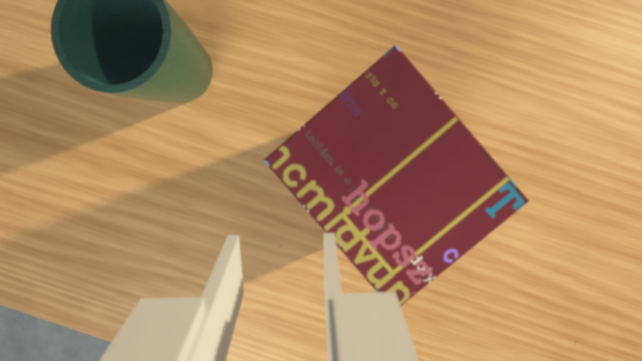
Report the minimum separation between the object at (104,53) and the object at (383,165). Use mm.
83
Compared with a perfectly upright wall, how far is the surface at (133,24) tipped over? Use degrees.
5
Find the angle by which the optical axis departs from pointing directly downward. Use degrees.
4
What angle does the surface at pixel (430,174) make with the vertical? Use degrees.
90
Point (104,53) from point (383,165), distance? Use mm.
208
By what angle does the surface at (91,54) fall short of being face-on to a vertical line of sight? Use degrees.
87
